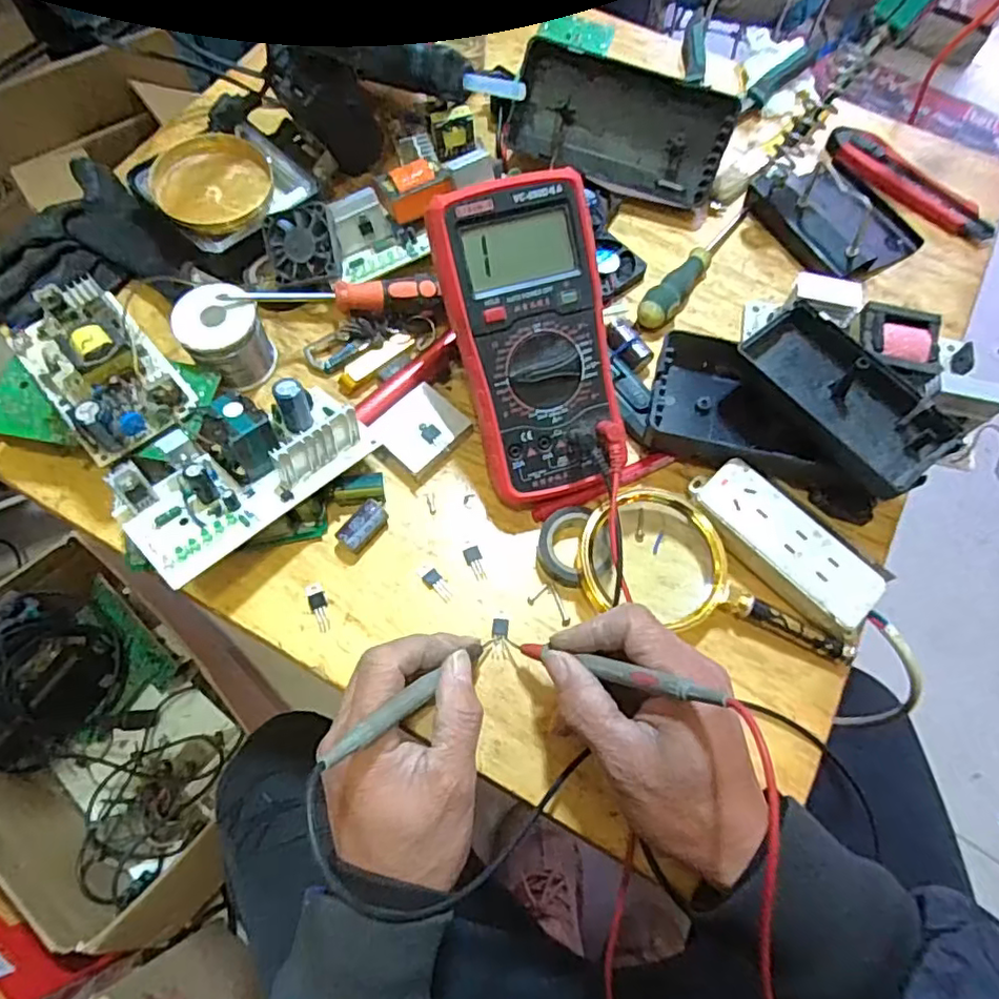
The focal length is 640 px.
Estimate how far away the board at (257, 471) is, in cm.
38.1
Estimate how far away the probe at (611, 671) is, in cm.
32.7
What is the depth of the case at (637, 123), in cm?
51.5
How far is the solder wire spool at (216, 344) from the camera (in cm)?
43.4
